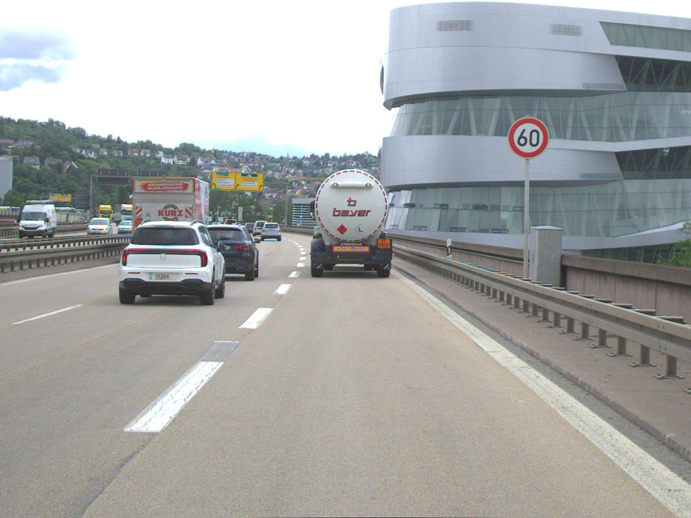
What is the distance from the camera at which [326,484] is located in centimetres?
904

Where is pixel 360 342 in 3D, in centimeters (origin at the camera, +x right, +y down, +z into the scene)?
(21, 115, 2028)

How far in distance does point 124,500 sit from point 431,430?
12.2 ft

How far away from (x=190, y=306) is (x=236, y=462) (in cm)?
1898

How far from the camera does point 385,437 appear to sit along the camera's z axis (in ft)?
36.4

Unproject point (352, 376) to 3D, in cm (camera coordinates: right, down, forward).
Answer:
(7, 125, 1587)

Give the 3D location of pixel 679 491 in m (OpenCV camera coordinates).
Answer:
(2.03, 1.40, 8.96)

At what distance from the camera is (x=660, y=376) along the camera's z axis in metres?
15.3

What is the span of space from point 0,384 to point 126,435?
3808mm

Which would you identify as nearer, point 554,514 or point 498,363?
point 554,514

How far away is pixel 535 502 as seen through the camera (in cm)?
854

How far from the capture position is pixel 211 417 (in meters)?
12.2

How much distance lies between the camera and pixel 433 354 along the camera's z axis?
18.7 m

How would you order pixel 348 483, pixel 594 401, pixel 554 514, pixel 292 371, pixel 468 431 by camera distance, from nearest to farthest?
pixel 554 514
pixel 348 483
pixel 468 431
pixel 594 401
pixel 292 371

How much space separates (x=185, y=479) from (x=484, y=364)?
8596mm

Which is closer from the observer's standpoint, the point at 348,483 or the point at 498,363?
the point at 348,483

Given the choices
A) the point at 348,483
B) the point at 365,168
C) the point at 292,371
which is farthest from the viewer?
the point at 365,168

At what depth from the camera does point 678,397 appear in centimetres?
1331

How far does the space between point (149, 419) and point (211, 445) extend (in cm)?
143

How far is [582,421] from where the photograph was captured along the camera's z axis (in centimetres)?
1218

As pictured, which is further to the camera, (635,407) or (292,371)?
(292,371)

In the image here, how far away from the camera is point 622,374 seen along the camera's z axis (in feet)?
50.4

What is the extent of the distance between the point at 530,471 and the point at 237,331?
13302mm
